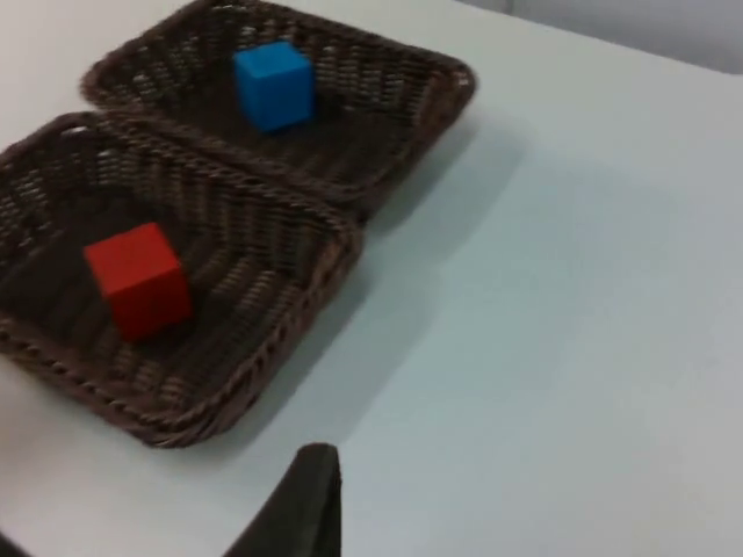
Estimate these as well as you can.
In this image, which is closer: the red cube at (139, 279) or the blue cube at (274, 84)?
The red cube.
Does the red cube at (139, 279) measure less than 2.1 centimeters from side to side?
No.
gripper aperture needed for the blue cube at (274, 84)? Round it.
~7 centimeters.
